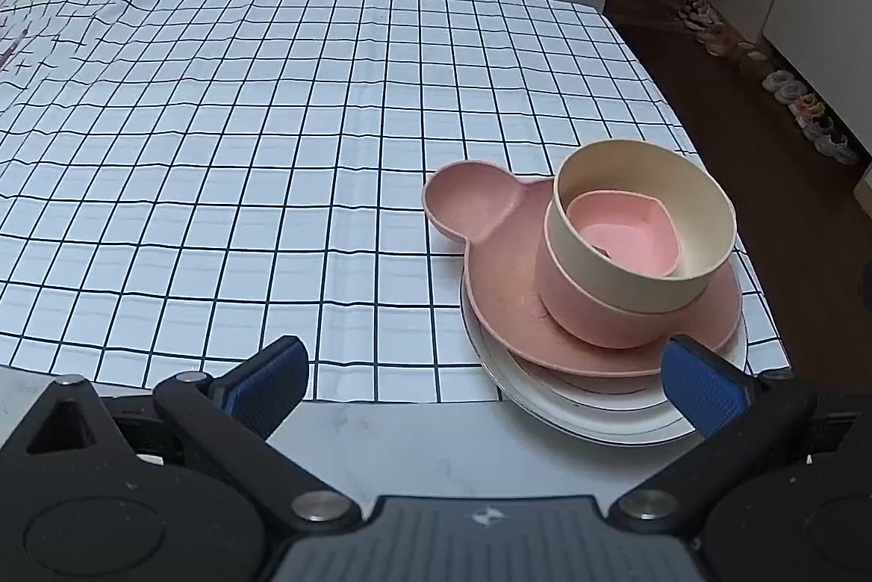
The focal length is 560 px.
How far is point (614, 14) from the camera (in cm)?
272.1
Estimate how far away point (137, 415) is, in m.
0.081
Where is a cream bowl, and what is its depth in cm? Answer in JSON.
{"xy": [642, 285], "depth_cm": 28.9}
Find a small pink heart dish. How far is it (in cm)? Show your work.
Position in the image: (623, 233)
Opposite edges: (572, 202), (679, 251)
Span in pixels = sqrt((679 - 572)^2 + (251 - 202)^2) = 118 px
Real span: about 7.6 cm
Depth = focal length * real span / span in pixels = 560 * 7.6 / 118 = 36.1 cm
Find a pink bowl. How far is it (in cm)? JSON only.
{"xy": [590, 315], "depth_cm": 31.9}
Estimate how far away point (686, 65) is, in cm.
245.4
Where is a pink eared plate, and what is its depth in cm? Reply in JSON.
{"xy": [478, 203], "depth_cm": 40.3}
